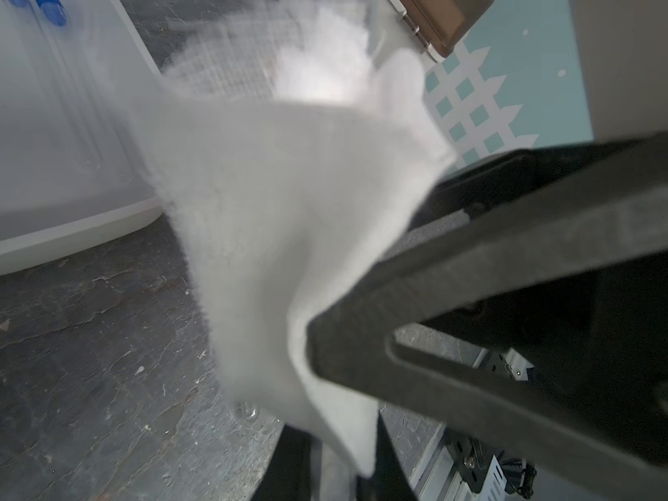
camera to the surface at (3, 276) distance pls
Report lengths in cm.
16.8 cm

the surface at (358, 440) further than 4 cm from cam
Yes

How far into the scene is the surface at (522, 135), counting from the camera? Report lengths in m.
0.532 m

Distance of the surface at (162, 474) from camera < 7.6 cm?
No

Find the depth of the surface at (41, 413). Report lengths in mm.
160 mm

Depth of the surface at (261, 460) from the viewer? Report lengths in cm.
21.8 cm

